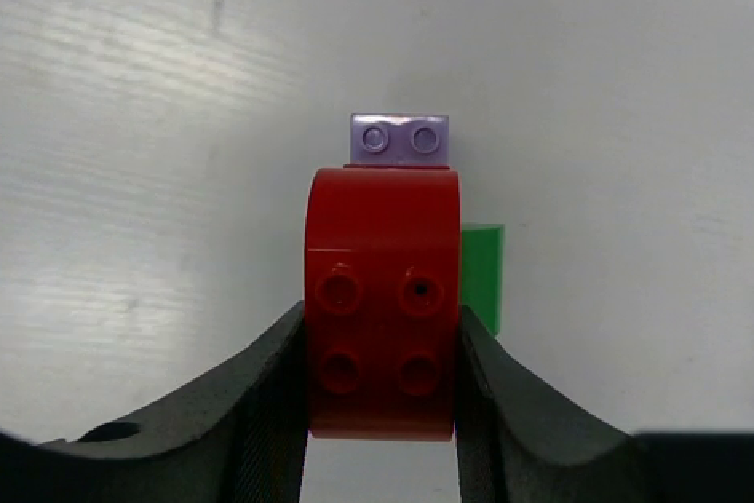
* **the red lego brick at (x=384, y=224) tip-to-tip length:** 0.058 m
* **the small purple brick at (x=384, y=139) or the red lego brick at (x=384, y=224) farther away:** the small purple brick
* **the red lego brick at (x=384, y=224) measured width:** 0.031 m
